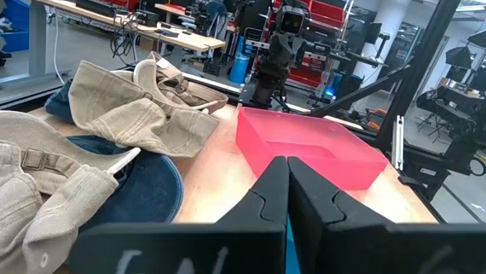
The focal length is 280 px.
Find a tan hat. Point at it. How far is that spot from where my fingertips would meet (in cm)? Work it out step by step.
Where the fingertips would meet: at (288, 171), depth ≈ 11.0 cm
Tan hat: at (118, 112), depth ≈ 37.2 cm
Ahead = object depth - fingertip depth = 37.2 - 11.0 = 26.2 cm
Right of the fingertips ≈ -20.4 cm
Down from the fingertips ≈ -3.4 cm
Distance = sqrt(ahead^2 + right^2 + down^2) = sqrt(26.2^2 + (-20.4)^2 + (-3.4)^2) = 33.4 cm
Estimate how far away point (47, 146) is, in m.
0.317
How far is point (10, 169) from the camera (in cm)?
25.0
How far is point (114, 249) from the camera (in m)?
0.034
